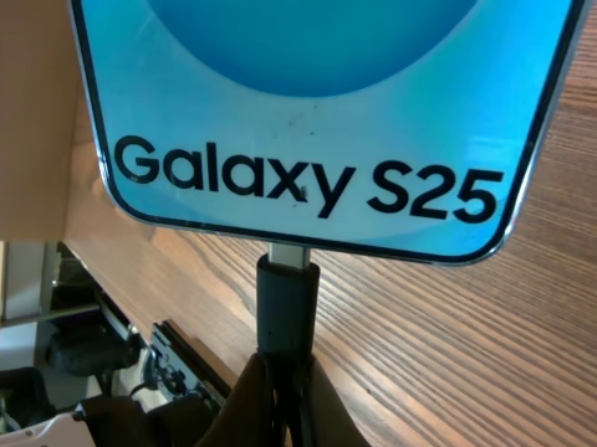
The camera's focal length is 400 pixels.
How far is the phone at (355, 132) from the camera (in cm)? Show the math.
Real size ≈ 7.1 cm
Edge pixels: (95, 132), (544, 132)
Size in pixels = 544 − 95 = 449 px
Distance from the camera = focal length × real size / size in pixels = 400 × 7.1 / 449 = 6.3 cm
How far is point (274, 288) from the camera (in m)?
0.082
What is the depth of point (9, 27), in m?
0.590
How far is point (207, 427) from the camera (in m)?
0.402
